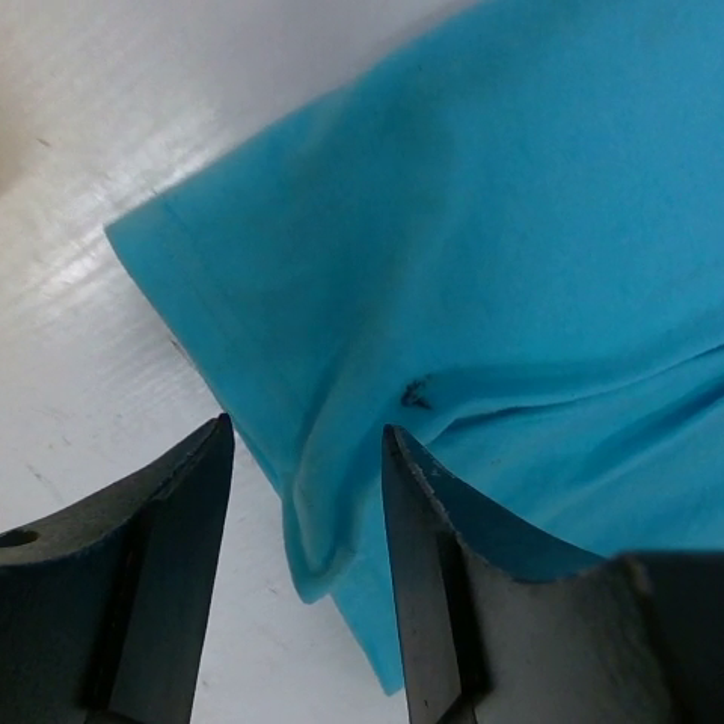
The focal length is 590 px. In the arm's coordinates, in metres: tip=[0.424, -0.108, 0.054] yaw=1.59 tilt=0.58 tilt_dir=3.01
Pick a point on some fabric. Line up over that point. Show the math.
Fabric: pixel (524, 248)
Where the gripper would land: (300, 387)
Error right in the picture ≈ 0.066 m
Error up in the picture ≈ 0.043 m
Picture right, in the arm's axes = (cos(yaw), sin(yaw)) = (cos(1.59), sin(1.59)) = (-0.019, 1.000)
Picture up, in the arm's axes = (-sin(yaw), cos(yaw)) = (-1.000, -0.019)
Move = error right × picture right + error up × picture up = 0.066 × (-0.019, 1.000) + 0.043 × (-1.000, -0.019) = (-0.044, 0.065) m
Goal = tip + move = (0.424, -0.108) + (-0.044, 0.065) = (0.380, -0.043) m
Length of the move = √((-0.044)² + 0.065²) = 0.078 m
Lined up to begin with (within 0.02 m)? 0.078 ≥ 0.02, so no
